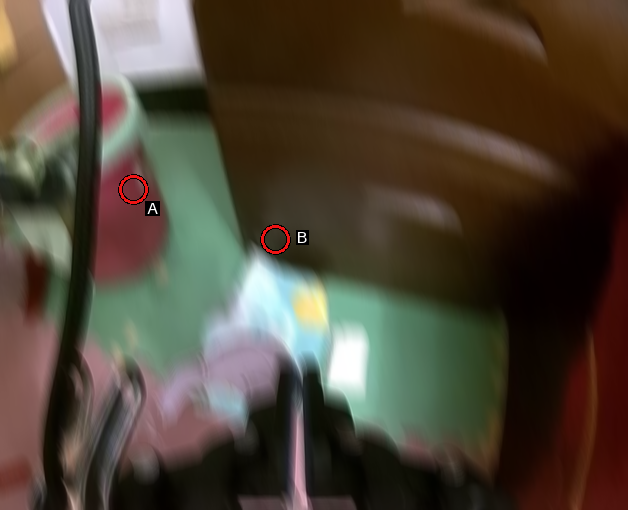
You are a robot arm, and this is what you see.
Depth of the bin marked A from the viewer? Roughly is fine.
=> 38 cm.
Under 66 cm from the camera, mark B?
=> Yes.
